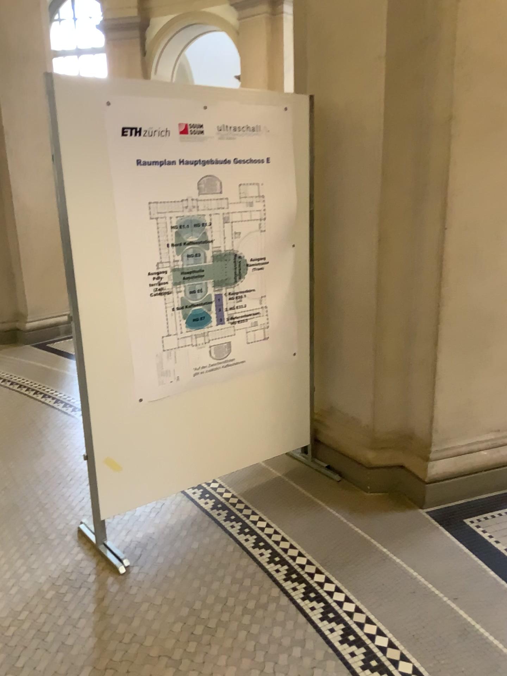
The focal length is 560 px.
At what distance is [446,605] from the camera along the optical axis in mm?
2086

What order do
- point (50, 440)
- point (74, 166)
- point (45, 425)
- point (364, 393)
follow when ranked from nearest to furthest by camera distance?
point (74, 166) → point (364, 393) → point (50, 440) → point (45, 425)

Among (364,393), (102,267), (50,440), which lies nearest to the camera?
(102,267)

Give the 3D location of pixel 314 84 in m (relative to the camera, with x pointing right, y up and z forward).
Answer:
(0.31, 1.29, 2.87)

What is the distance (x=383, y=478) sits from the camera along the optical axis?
9.37 ft

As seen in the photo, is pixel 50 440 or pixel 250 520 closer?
pixel 250 520

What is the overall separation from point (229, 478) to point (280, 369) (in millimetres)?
643

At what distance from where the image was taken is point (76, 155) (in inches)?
82.6

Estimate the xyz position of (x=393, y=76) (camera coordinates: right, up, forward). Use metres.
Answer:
(0.61, 1.14, 2.46)

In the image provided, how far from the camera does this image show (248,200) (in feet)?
8.38

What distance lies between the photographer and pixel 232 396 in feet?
9.00

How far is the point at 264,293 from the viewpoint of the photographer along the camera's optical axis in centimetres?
273

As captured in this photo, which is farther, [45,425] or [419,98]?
[45,425]

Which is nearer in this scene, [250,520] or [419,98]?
[419,98]

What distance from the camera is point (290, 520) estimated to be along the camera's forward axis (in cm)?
264

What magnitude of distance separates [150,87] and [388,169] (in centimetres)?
110

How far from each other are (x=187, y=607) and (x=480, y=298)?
1.84m

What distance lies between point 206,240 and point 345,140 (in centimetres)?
86

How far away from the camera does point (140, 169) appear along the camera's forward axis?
224 cm

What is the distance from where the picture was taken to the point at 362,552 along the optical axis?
2.40 meters

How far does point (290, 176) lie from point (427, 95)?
2.27 feet

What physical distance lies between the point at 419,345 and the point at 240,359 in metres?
0.87

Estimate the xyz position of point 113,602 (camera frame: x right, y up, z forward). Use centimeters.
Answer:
(-54, -102, 214)
